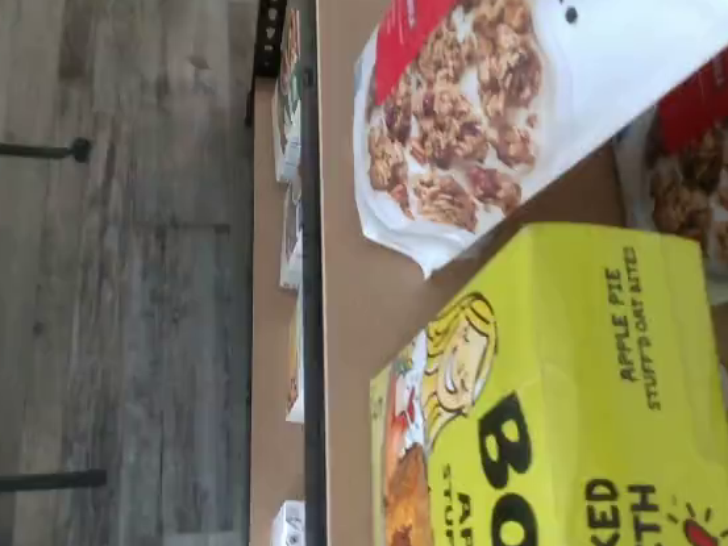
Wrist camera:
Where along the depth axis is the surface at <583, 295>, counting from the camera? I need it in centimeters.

18.7 cm

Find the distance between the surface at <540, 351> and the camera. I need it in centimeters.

18.2 cm

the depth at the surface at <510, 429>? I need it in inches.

7.4 in

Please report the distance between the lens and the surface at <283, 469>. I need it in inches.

37.5 in

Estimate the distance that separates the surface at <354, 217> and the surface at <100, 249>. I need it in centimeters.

81.9 cm

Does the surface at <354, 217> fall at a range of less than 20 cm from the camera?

no

